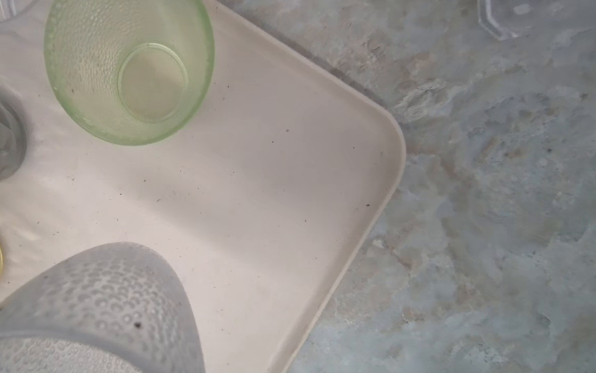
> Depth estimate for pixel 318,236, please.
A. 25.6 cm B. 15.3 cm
A. 25.6 cm
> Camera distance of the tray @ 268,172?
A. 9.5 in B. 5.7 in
A. 9.5 in
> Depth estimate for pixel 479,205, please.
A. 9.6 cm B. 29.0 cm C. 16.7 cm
B. 29.0 cm
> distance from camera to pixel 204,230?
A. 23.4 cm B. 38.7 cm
A. 23.4 cm
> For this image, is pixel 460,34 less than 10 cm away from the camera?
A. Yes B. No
B. No
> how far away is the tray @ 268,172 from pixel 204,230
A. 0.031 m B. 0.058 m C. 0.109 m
B. 0.058 m
